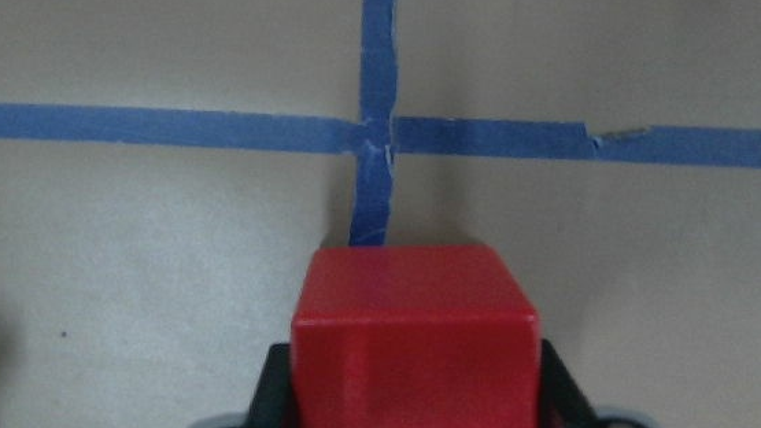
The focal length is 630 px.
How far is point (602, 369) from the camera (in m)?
0.173
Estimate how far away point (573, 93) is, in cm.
16.4
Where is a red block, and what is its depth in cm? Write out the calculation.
Location: (417, 338)
Opposite edges: (292, 360), (539, 360)
Apparent size = 539 - 292 = 247 px
Actual size ≈ 5.1 cm
Depth = focal length · actual size / apparent size = 630 · 5.1 / 247 = 13.0 cm
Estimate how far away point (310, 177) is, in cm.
17.2
